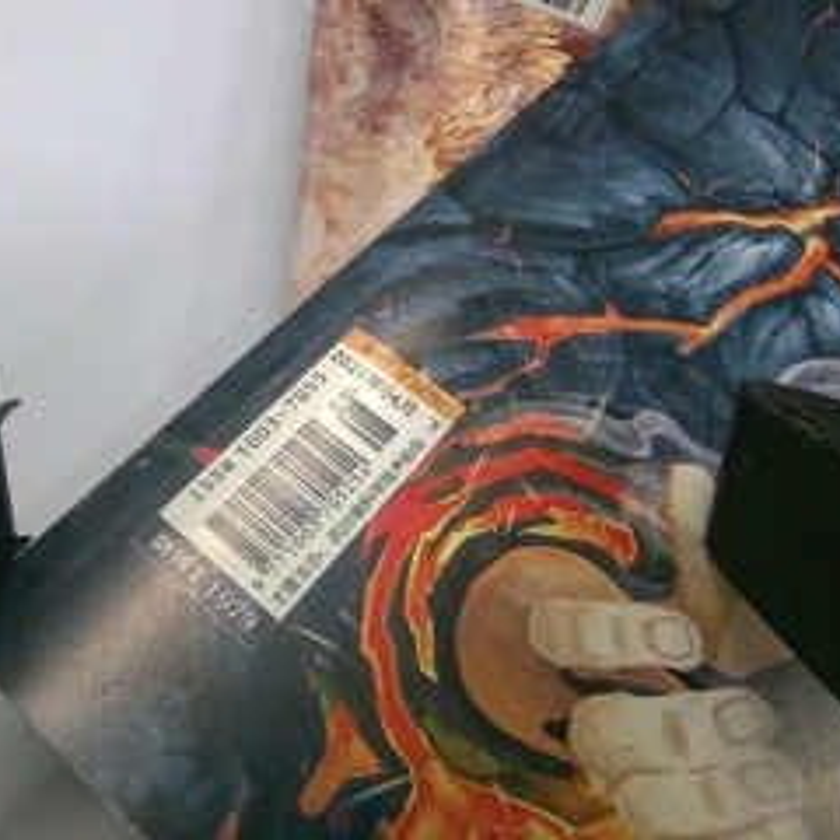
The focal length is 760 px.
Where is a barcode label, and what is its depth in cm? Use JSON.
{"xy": [246, 533], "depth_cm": 8.8}
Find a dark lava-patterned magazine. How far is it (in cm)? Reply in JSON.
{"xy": [376, 621], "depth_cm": 8.4}
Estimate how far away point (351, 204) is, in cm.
13.4
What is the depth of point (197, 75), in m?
0.184
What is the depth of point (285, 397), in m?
0.097
